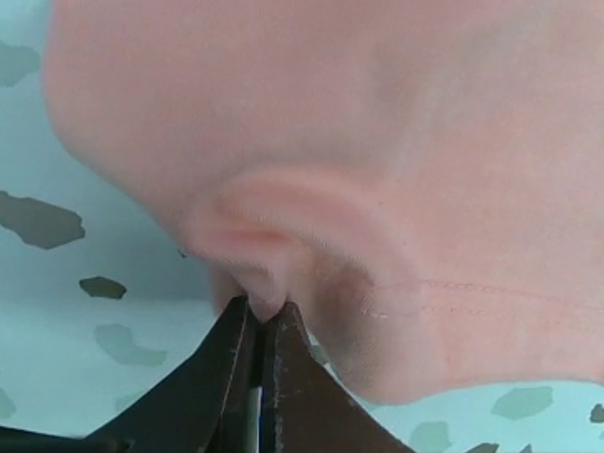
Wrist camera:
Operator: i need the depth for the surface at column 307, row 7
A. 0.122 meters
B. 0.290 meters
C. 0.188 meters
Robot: A.
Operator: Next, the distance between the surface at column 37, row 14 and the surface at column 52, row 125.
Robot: 0.022 meters
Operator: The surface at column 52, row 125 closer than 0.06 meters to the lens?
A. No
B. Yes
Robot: A.
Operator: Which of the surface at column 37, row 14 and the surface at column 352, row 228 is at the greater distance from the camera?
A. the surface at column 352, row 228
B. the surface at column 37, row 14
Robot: A.
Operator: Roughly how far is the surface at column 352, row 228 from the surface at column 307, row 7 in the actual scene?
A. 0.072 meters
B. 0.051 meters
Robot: B.
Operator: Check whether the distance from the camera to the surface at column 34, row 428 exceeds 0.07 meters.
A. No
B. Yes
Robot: B.
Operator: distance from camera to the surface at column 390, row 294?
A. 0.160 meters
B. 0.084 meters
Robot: A.
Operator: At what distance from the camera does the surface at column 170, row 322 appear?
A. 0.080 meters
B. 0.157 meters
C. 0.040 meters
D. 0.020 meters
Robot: B.
